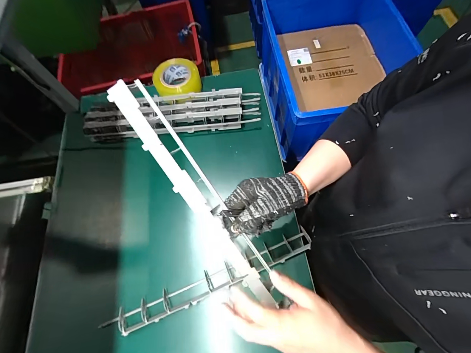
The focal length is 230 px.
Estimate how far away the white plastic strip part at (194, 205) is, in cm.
28.8
